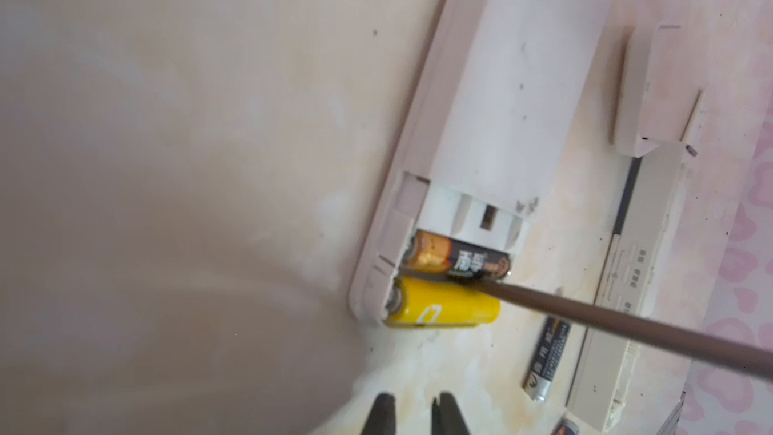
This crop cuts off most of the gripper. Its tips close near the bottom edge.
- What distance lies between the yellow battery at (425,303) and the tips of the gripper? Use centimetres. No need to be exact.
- Close to 3 centimetres.
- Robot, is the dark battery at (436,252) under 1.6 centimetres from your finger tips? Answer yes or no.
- no
